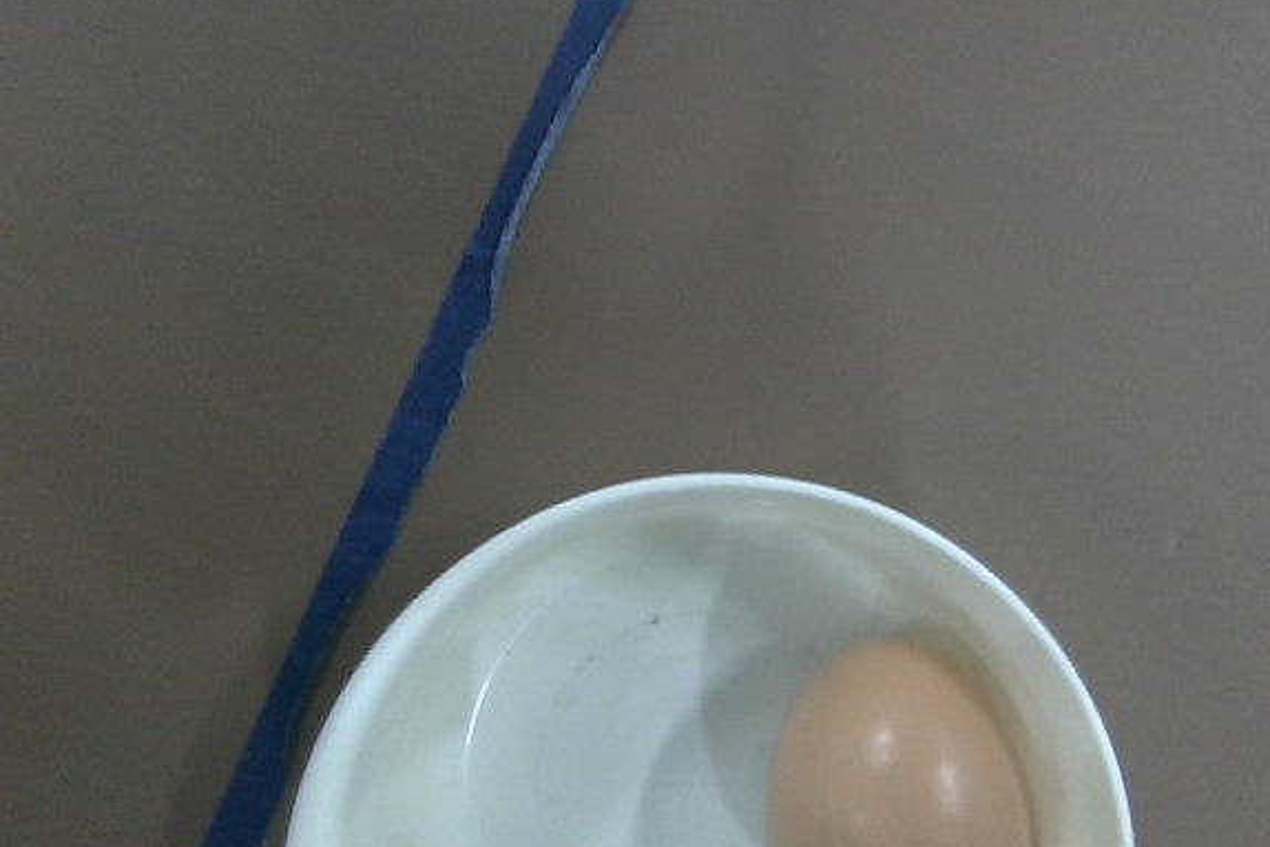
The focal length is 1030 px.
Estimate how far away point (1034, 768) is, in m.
0.174
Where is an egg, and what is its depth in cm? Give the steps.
Location: (925, 810)
Edges: (777, 754), (1012, 754)
Apparent size = 1012 − 777 = 235 px
True size ≈ 4.1 cm
Distance = focal length × true size ÷ apparent size = 1030 × 4.1 ÷ 235 = 18.0 cm
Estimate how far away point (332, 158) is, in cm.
19.3
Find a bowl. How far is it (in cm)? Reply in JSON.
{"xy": [571, 706], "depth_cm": 19.0}
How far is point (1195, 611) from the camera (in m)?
0.201
